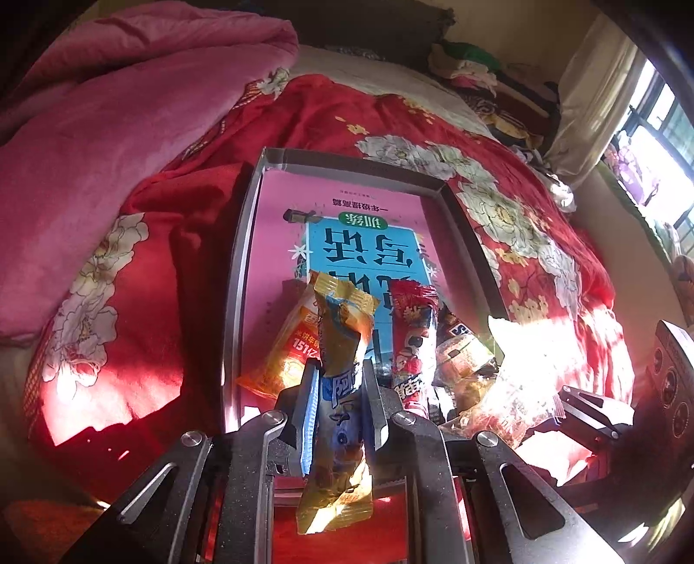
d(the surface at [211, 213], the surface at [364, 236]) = 14.3 centimetres
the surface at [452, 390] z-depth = 15.0 centimetres
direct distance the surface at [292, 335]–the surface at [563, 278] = 39.6 centimetres
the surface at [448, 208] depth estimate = 29.6 centimetres
